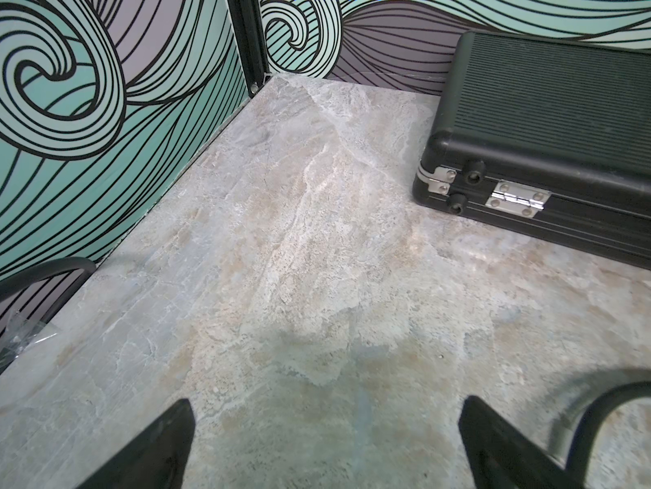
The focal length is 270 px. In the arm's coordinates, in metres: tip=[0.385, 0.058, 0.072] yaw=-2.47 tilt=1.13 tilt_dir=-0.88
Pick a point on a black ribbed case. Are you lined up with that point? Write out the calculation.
Black ribbed case: at (575, 127)
Going straight down, the gripper lands at: (332, 431)
Gap right in the picture ≈ 0.176 m
Gap up in the picture ≈ 0.165 m
Picture right, in the arm's axes = (cos(yaw), sin(yaw)) = (cos(-2.47), sin(-2.47)) = (-0.783, -0.622)
Picture up, in the arm's axes = (-sin(yaw), cos(yaw)) = (0.622, -0.783)
Move = gap right × picture right + gap up × picture up = 0.176 × (-0.783, -0.622) + 0.165 × (0.622, -0.783) = (-0.035, -0.239) m
New position = tip + move = (0.385, 0.058) + (-0.035, -0.239) = (0.350, -0.181) m
Length of the move = √((-0.035)² + (-0.239)²) = 0.242 m
Lined up (within 0.02 m)? 0.242 ≥ 0.02, so no
